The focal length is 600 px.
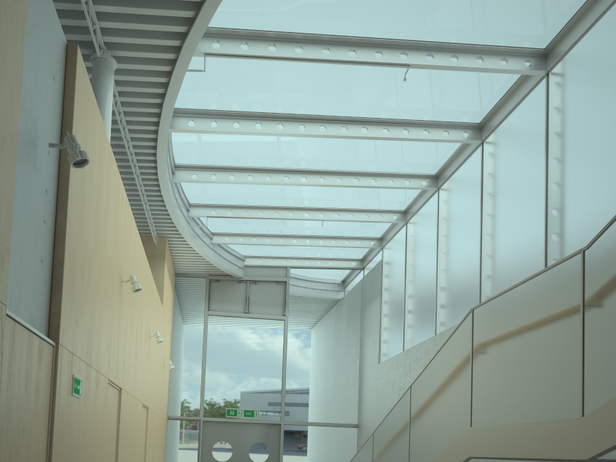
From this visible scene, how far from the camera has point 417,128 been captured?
9.48 metres

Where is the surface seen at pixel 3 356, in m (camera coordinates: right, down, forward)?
(-1.52, 0.60, 2.94)

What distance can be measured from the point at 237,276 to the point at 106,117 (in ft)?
29.4

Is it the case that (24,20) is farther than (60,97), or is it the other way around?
(60,97)

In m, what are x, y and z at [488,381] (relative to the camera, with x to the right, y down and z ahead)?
(1.42, 1.14, 4.64)

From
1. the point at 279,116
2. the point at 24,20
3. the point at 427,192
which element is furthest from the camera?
the point at 427,192

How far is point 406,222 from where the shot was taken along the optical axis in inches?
502

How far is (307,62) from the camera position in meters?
7.52

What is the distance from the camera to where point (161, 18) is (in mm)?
6424

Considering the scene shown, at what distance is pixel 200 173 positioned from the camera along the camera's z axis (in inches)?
415

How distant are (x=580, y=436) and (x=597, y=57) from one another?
4789 millimetres

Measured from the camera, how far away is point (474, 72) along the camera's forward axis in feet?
27.4

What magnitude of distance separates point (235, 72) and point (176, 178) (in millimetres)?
2863

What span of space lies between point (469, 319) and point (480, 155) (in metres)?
4.86

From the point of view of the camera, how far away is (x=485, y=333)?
4838 mm

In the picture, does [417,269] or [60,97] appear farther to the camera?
[417,269]

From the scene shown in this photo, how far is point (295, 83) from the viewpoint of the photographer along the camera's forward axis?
838cm

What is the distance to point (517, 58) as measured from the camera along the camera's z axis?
314 inches

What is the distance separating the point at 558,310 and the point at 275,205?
28.8 ft

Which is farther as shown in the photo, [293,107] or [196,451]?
[196,451]

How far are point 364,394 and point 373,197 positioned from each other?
492cm

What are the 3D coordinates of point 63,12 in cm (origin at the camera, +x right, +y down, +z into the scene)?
(-223, -190, 628)

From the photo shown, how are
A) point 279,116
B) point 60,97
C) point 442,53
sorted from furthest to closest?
point 279,116
point 442,53
point 60,97
